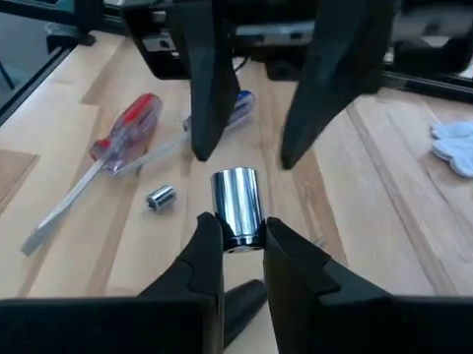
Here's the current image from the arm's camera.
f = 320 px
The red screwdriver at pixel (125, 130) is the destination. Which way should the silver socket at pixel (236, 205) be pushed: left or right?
Left.
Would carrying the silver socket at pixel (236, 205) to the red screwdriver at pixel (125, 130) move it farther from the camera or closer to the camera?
Farther.
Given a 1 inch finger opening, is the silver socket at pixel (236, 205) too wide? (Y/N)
N.
